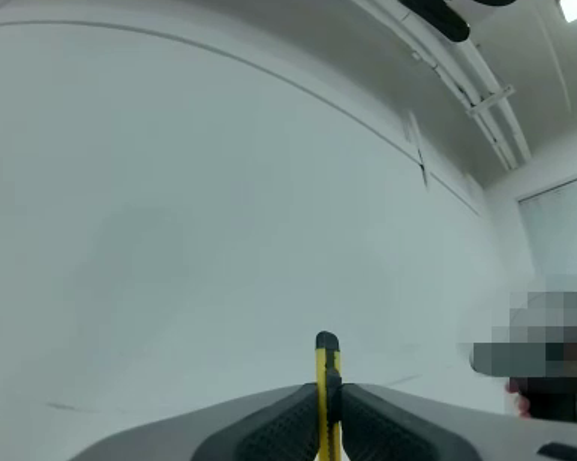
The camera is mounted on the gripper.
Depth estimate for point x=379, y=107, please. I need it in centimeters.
123.6 centimeters
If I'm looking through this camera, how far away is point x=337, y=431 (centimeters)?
8.2 centimeters
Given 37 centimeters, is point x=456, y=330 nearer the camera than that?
no
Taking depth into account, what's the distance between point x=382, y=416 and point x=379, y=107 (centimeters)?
151.3 centimeters
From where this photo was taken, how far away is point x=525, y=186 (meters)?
1.471 meters
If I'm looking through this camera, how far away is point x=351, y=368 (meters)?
0.513 meters
